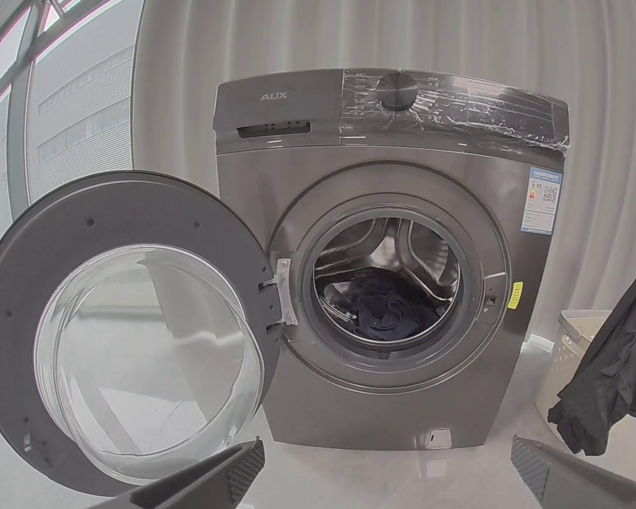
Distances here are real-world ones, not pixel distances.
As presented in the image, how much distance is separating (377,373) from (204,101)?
1065 mm

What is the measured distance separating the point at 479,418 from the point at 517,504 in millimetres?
248

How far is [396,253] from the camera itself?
71.6 centimetres

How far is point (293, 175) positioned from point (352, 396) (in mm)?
455

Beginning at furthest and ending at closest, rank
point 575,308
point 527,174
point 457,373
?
point 575,308 → point 457,373 → point 527,174

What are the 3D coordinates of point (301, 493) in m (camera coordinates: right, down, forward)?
(-0.072, 0.556, 0.485)

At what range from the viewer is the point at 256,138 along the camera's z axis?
428mm

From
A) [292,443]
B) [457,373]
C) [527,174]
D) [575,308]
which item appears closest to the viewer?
[527,174]

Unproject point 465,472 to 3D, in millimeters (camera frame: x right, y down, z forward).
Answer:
(352, 545, 457)

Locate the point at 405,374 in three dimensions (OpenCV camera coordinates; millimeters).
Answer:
(175, 246, 491)

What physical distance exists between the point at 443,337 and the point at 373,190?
0.995 ft

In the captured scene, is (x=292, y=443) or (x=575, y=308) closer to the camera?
(x=292, y=443)

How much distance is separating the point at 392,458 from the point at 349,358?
1.124 feet

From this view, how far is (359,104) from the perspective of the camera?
1.235ft

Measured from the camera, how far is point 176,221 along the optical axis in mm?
326

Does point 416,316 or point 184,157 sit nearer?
point 416,316

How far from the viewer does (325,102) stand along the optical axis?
38.7cm

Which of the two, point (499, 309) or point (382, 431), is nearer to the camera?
point (499, 309)

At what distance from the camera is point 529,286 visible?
0.386 m

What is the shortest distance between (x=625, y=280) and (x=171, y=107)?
2131 millimetres

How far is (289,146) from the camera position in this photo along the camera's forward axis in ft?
1.376

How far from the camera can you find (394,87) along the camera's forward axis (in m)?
0.352

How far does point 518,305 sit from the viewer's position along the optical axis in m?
0.399
